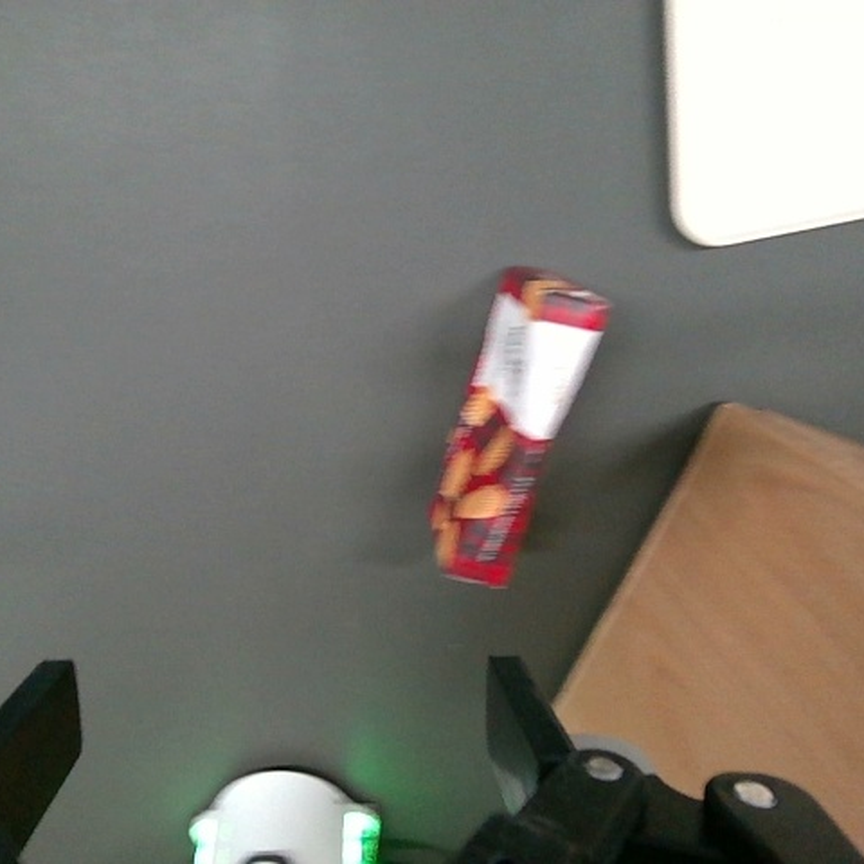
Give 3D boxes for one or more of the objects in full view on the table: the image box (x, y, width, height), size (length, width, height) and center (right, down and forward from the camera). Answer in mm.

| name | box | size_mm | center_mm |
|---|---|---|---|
| red snack box | [430, 268, 178, 319] | [209, 53, 111] | [51, -9, 512] |

